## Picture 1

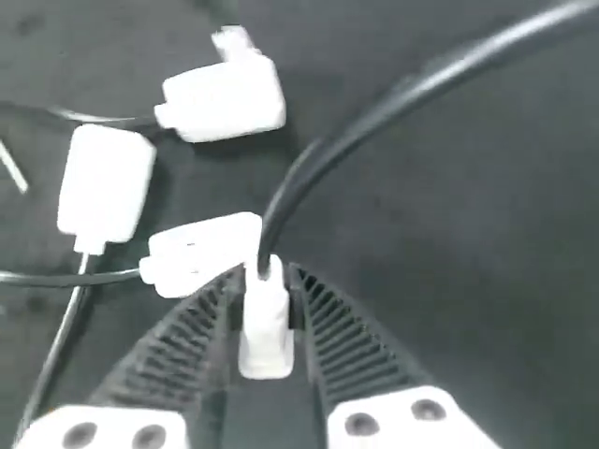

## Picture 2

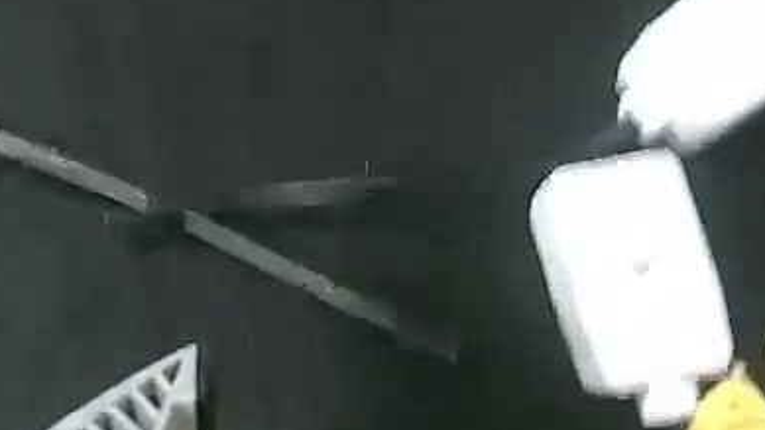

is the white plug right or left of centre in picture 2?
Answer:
Right.
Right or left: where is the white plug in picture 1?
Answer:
Left.
